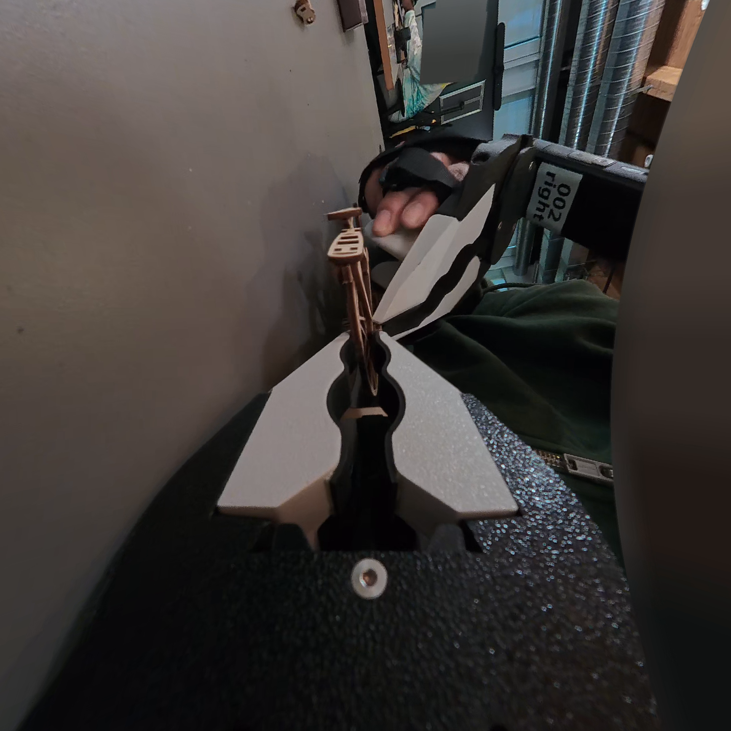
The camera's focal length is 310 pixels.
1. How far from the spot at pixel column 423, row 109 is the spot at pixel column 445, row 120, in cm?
~37.6 cm
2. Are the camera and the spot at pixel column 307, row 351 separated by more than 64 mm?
yes
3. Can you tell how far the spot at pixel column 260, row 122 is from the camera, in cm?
~13.1 cm
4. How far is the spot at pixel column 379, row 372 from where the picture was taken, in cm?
~12.9 cm
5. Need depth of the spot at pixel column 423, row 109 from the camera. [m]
~2.517 m
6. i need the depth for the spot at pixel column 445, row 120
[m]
~2.293 m
